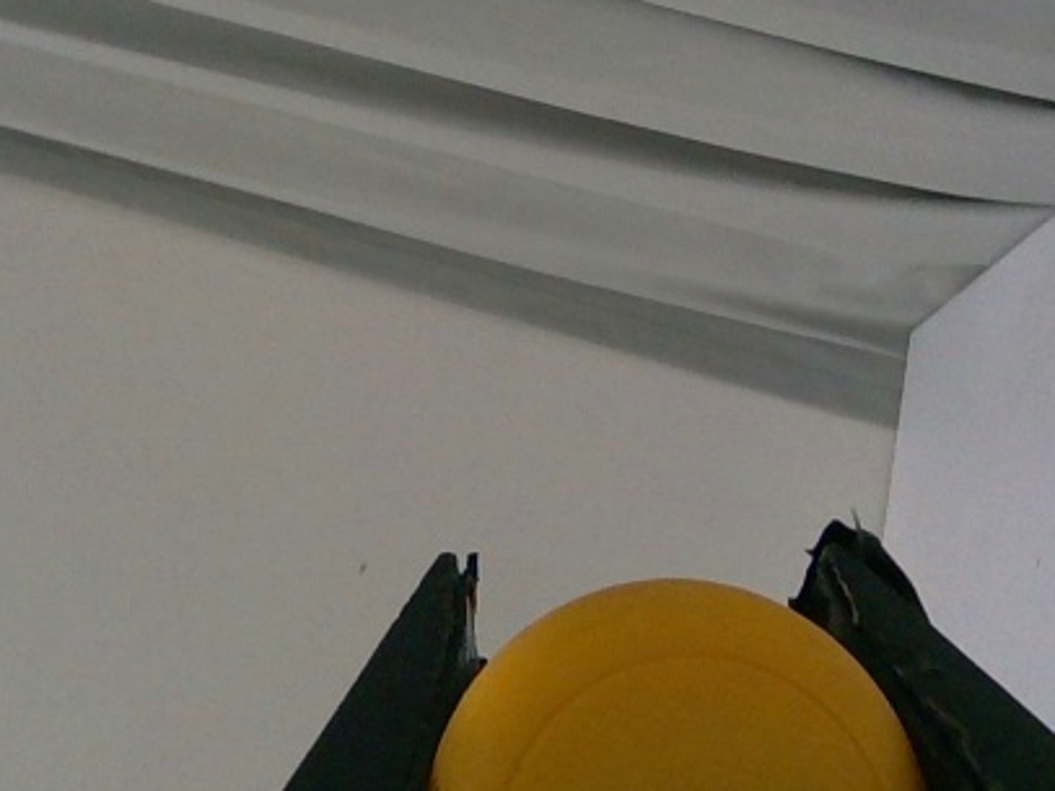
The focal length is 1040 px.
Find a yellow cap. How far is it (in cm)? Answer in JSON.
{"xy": [672, 768], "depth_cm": 7.1}
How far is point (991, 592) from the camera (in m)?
0.67
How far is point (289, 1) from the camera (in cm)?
61.0
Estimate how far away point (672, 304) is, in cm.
94.1
